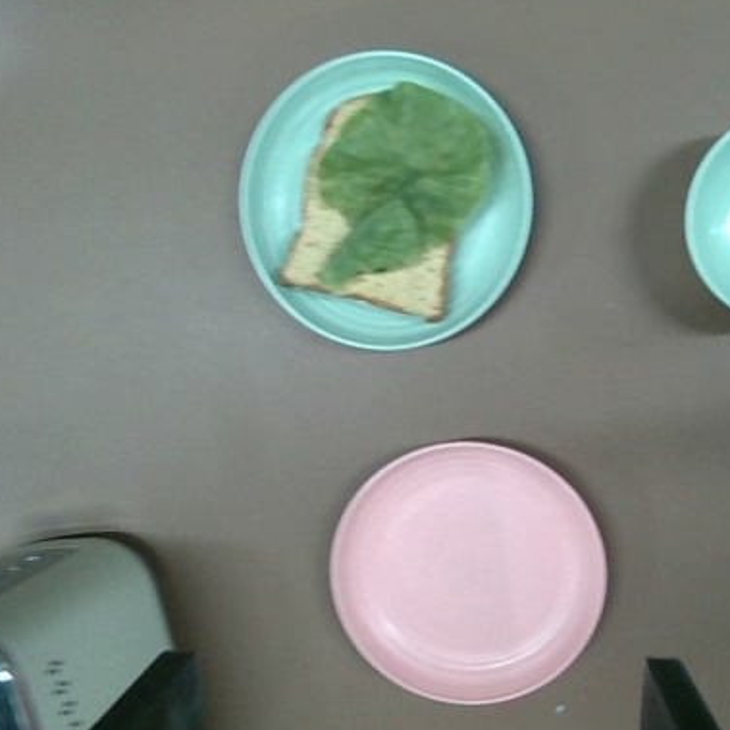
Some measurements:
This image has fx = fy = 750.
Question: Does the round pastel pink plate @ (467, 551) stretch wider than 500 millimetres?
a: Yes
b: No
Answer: b

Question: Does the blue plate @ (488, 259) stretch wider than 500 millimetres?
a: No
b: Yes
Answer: a

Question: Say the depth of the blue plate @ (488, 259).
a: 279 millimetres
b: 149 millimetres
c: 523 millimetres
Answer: c

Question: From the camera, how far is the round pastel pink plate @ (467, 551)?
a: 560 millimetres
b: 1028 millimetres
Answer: a

